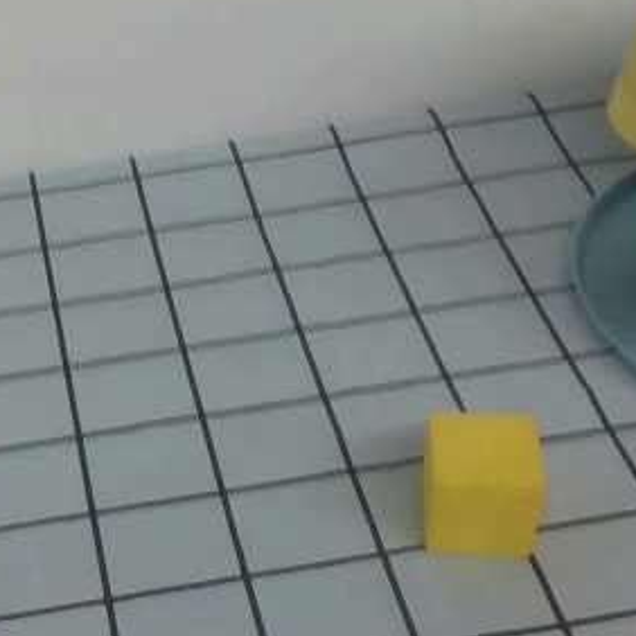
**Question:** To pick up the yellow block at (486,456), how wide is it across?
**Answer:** Around 1.6 inches

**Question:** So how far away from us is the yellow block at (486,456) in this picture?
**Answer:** Around 18.9 inches

